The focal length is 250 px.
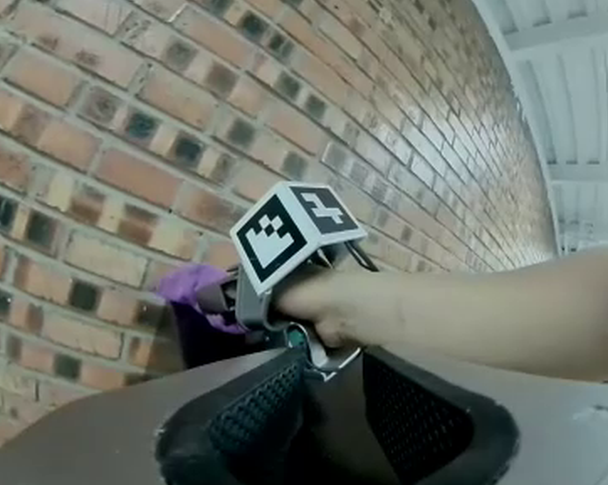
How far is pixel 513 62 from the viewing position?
1014 millimetres

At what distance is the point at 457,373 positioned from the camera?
0.248 feet

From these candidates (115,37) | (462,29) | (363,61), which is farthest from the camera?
(462,29)

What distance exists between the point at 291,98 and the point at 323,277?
0.345 m

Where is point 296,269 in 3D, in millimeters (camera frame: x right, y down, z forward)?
(-6, 22, 208)

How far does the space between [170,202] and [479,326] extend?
0.376 metres

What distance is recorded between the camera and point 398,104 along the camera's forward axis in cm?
53.5

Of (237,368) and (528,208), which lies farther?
(528,208)

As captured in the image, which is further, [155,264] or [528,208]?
[528,208]

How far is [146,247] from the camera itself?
1.090ft

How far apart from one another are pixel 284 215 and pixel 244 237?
4.2cm

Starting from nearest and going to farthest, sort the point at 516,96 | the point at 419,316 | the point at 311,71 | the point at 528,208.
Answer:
1. the point at 419,316
2. the point at 311,71
3. the point at 516,96
4. the point at 528,208

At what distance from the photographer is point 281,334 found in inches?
8.38

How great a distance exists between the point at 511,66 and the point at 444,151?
1140 mm

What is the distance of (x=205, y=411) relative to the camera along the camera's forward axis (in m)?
0.062

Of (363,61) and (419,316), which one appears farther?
(363,61)

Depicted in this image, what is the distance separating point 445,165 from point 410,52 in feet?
1.142

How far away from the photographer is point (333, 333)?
7.72 inches

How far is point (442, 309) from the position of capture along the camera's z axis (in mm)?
151

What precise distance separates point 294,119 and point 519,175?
1.476 m

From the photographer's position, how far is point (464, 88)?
0.699 m

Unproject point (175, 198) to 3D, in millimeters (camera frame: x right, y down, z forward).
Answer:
(-184, -59, 340)

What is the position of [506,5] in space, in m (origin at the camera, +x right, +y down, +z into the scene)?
(1.197, -1.397, 0.846)
